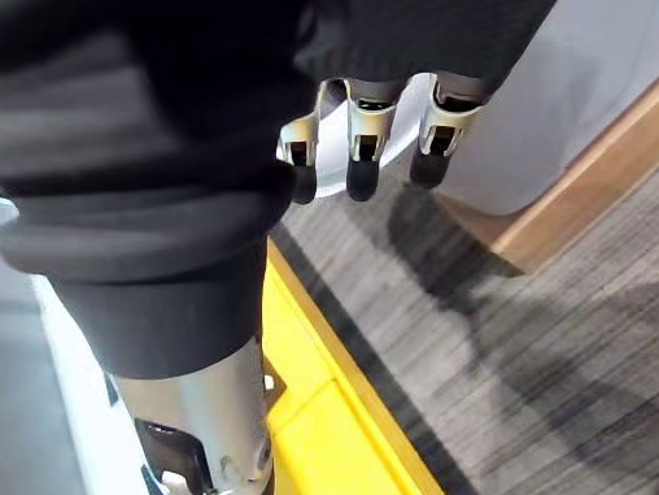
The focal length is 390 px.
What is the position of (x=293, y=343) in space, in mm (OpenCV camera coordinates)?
(-50, 139, 555)

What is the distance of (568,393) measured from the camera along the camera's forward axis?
0.530 meters

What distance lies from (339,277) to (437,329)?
0.222 metres

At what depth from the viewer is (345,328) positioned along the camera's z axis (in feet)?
2.473

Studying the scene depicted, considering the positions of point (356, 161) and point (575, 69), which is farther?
point (575, 69)

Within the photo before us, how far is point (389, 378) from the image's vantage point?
26.82 inches

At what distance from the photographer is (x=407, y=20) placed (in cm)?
6.5

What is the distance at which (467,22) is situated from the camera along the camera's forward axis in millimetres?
67

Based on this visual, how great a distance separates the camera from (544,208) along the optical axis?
0.420m

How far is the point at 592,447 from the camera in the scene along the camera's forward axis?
50.4 cm

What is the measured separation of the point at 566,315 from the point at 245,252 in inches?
23.71

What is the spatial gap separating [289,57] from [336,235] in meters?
0.751

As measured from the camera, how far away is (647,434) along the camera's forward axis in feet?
1.562

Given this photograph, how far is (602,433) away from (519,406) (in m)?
0.097

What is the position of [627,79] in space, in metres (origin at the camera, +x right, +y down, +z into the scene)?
(0.256, -0.143, 0.365)

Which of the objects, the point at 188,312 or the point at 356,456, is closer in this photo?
the point at 188,312

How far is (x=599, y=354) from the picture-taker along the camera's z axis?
1.707 ft

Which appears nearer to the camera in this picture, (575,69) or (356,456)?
(575,69)

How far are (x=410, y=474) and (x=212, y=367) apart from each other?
49.7cm

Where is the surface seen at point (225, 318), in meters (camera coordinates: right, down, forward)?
(-0.017, 0.011, 0.061)

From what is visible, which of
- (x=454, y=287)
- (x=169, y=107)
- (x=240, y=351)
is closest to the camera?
(x=169, y=107)

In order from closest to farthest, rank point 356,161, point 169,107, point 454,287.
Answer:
point 169,107
point 356,161
point 454,287

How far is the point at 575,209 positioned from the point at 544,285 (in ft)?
0.450
